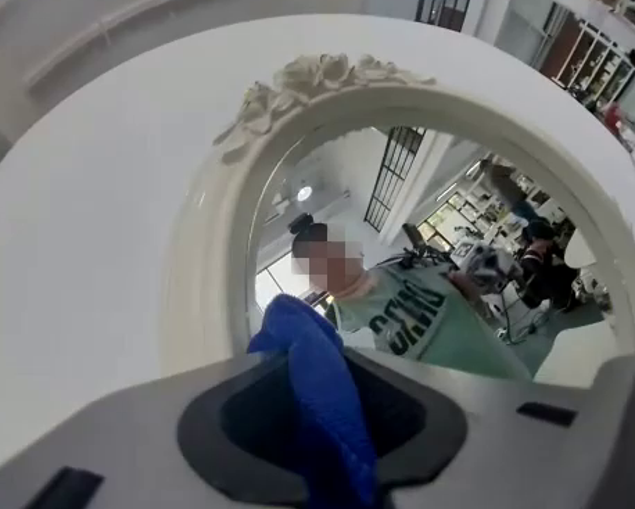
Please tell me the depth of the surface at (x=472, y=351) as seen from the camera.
The z-distance from the camera to the surface at (x=472, y=351) is 42.8 cm.
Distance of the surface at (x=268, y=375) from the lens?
Along the camera's viewing axis, the surface at (x=268, y=375) is 7.8 cm out.
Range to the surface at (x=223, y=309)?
The camera is separated from the surface at (x=223, y=309) by 11.0 cm.
